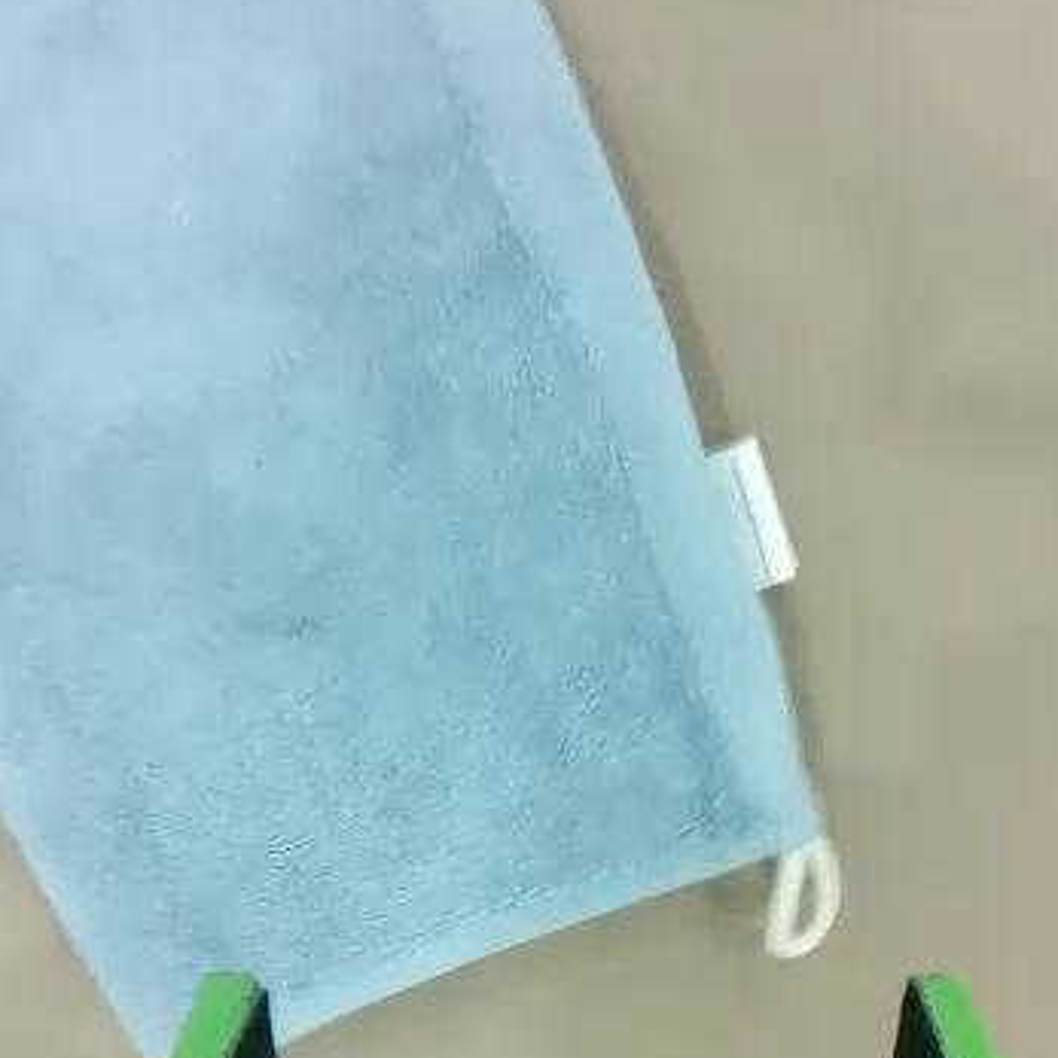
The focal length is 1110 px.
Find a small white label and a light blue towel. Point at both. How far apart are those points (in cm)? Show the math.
Small white label: pixel (742, 474), depth ≈ 22.6 cm
Light blue towel: pixel (227, 306), depth ≈ 21.0 cm
Gap in the image plane ≈ 11.2 cm
Depth gap = 22.6 - 21.0 = 1.6 cm
Straight-line distance = √(gap in the image plane² + depth gap²) = √(11.2² + 1.6²) = 11.3 cm
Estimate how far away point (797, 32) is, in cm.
20.3
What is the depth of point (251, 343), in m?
0.21
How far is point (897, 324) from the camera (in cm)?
22.1
